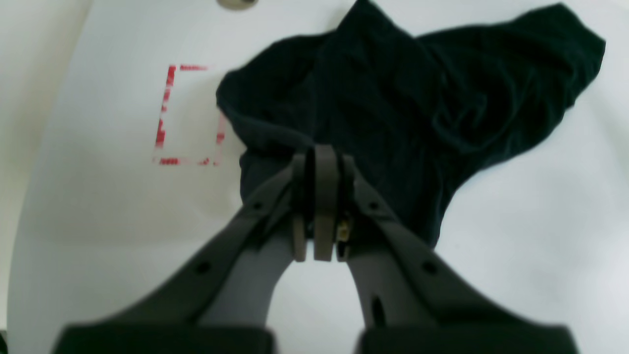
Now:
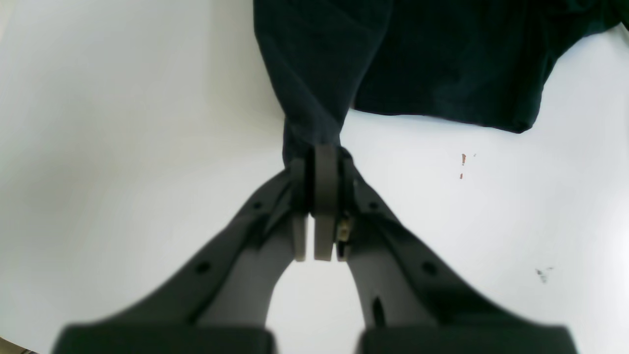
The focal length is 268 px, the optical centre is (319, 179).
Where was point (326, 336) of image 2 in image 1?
out of view
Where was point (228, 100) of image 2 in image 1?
hidden
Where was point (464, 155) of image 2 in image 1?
hidden
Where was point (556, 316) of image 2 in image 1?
out of view
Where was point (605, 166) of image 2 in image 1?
[542, 290]
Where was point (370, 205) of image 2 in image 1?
on the gripper
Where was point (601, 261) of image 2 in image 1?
out of view
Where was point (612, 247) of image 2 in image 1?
out of view
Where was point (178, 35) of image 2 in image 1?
[169, 232]
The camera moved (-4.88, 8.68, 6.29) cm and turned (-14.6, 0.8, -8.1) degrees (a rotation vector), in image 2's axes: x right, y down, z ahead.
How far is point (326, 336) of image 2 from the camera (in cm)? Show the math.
Match in image 1: out of view, so can't triangulate
Depth by eye ≈ 22.6 cm
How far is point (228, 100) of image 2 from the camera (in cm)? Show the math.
Match in image 1: hidden, so can't triangulate
Depth by eye ≈ 23.8 cm
